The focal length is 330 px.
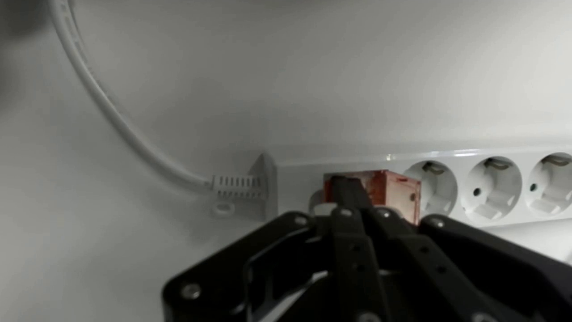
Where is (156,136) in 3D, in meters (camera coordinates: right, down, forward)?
(-0.074, -0.015, 0.184)

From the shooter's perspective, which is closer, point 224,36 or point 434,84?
point 224,36

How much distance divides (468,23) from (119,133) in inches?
8.70

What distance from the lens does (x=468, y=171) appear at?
0.596 ft

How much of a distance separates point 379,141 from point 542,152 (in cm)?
9.1

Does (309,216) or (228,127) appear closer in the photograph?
(309,216)

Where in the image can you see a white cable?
[112, 114]

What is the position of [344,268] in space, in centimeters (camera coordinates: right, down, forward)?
(1.5, 2.8, 8.8)

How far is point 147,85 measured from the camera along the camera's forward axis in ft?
0.585

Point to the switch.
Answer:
(403, 195)

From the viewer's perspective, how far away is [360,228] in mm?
116

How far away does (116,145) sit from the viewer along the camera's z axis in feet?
0.593

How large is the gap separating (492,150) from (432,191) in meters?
0.039

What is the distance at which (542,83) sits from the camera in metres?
0.227

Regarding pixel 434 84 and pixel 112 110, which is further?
pixel 434 84

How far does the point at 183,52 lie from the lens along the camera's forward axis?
179 mm

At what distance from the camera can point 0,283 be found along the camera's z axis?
182 millimetres

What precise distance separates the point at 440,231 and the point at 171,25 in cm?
16.3

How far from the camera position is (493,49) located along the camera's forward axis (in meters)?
0.215
